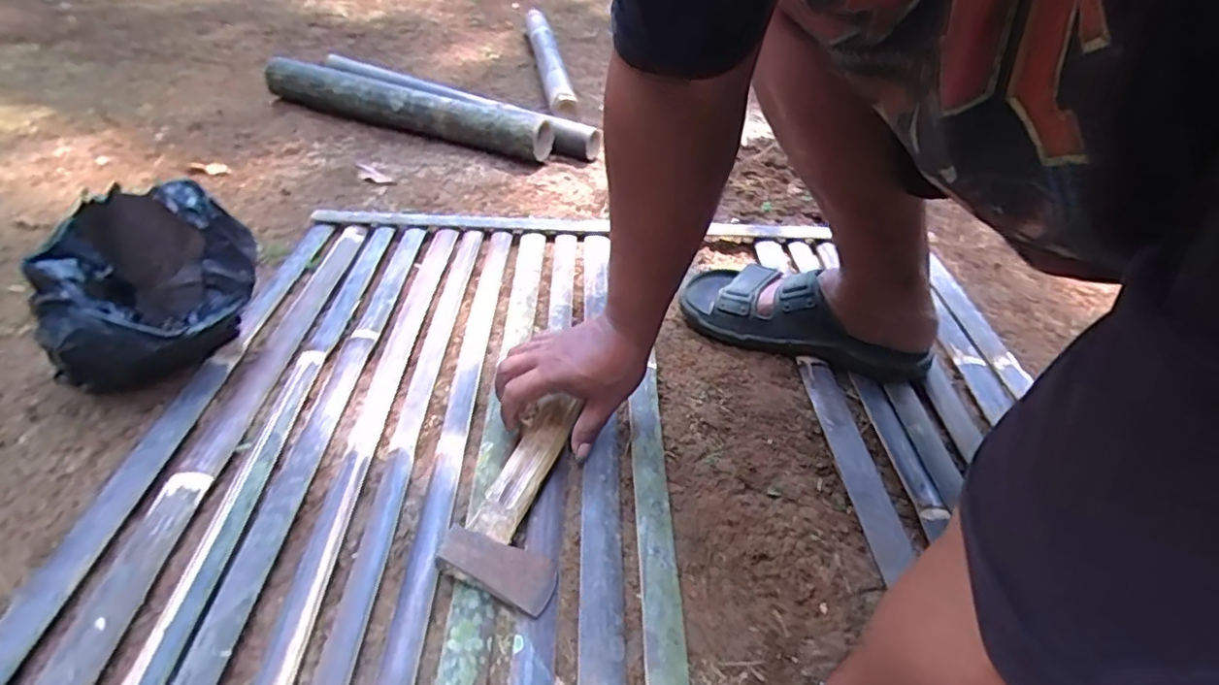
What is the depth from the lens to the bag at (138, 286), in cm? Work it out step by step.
Edge pixels: (20, 268), (256, 268)
Real size parallel to the image plane: about 22.5 cm
Size in the image = 256 - 20 = 236 px
Focal length: about 620 px
Distance from the camera = focal length * real size / size in the image = 620 * 22.5 / 236 = 59.1 cm
